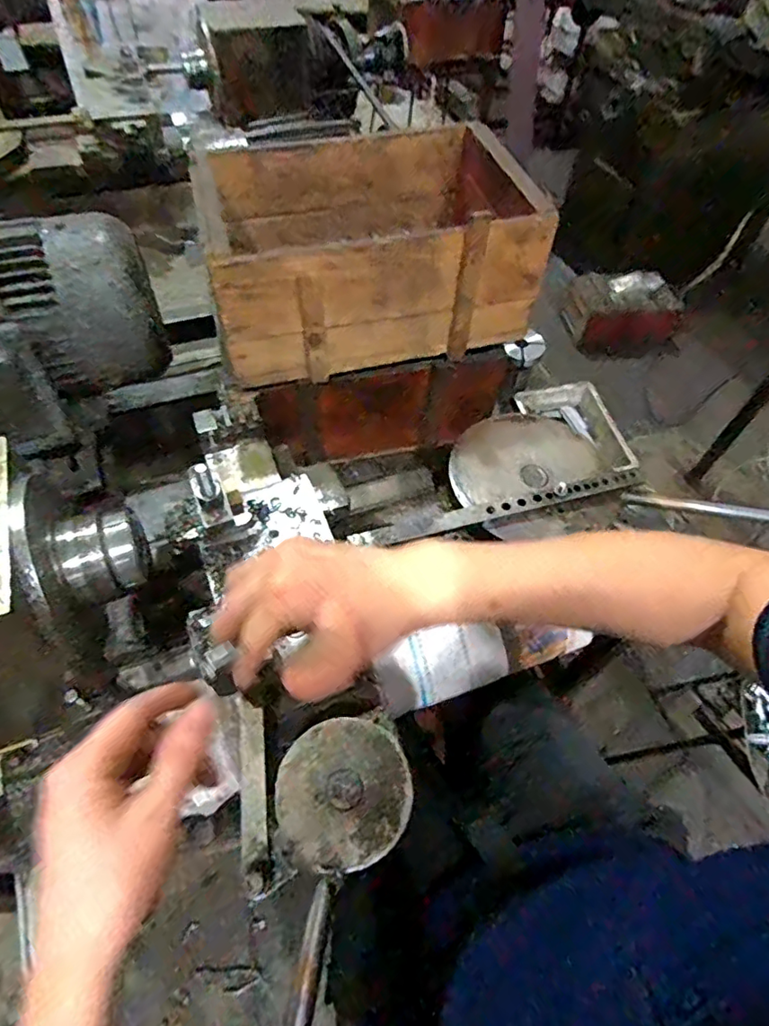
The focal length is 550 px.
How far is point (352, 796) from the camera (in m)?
0.400
